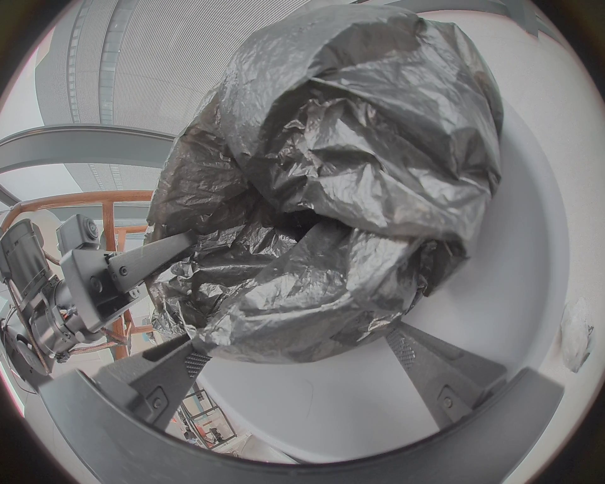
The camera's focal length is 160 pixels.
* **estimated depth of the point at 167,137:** 599 mm.
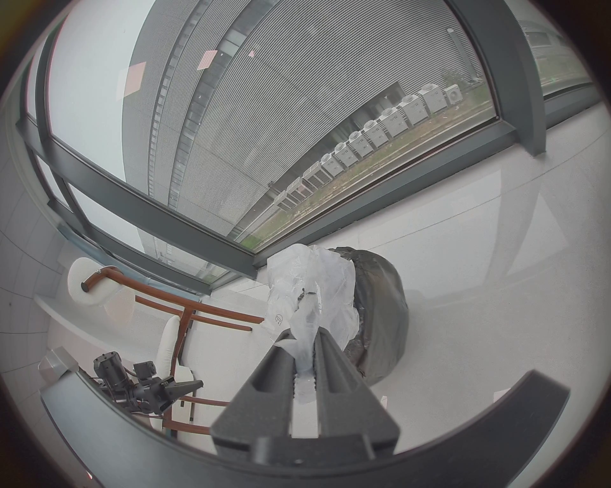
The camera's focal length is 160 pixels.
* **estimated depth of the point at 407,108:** 330 mm.
